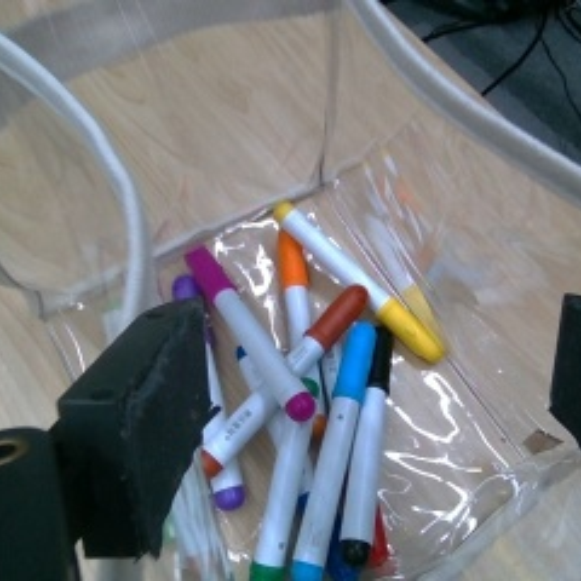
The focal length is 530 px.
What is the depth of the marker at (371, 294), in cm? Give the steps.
Real span ≈ 13.6 cm
Endpoints: (277, 206), (439, 358)
Span in the image = √((439 - 277)² + (358 - 206)²) = 222 px
Distance = focal length · real span / span in the image = 530 · 13.6 / 222 = 32.5 cm
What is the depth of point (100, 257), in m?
0.33
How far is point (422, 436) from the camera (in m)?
0.30
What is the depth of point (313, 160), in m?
0.39
